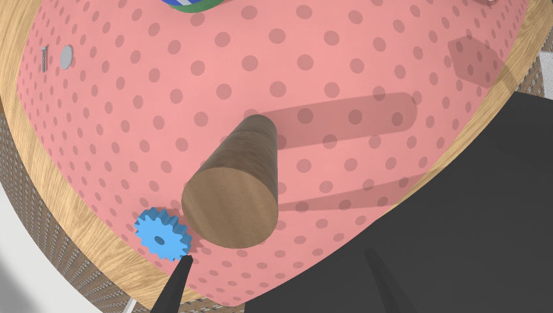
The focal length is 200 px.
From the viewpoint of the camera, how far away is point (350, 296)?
304mm

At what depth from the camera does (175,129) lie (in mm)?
123

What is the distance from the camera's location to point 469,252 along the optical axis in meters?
0.20

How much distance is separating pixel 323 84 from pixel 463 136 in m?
0.14

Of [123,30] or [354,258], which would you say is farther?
[354,258]

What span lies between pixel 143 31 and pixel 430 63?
0.20 m

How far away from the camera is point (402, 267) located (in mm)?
285

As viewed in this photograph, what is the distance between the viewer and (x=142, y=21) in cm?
9.6

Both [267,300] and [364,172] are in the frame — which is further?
[267,300]

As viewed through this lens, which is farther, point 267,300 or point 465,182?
point 267,300

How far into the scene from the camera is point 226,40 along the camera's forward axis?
0.343 feet

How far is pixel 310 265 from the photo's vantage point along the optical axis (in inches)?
6.50

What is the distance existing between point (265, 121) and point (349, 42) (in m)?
0.07

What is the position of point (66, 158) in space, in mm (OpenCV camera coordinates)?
(-219, 2, 130)

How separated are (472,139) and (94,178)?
1.166 feet

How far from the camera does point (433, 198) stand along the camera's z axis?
0.35 metres

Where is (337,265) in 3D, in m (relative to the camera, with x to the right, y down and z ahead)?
(0.134, 0.240, 0.389)
